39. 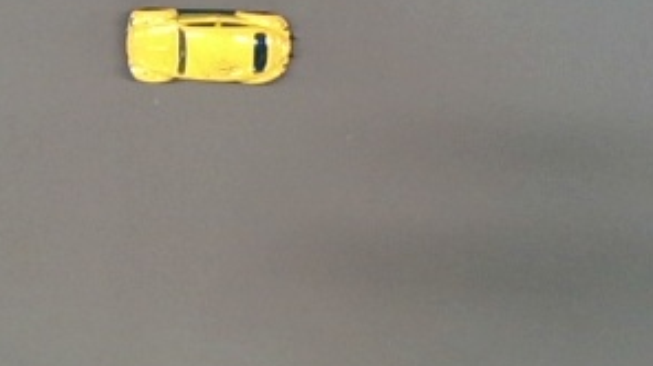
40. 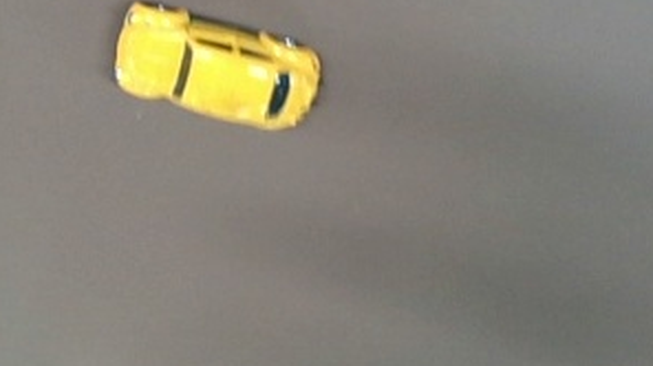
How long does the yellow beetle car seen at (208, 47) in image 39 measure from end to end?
I'd put the yellow beetle car seen at (208, 47) in image 39 at 10.6 centimeters.
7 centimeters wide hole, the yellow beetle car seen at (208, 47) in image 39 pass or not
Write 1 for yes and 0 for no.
1
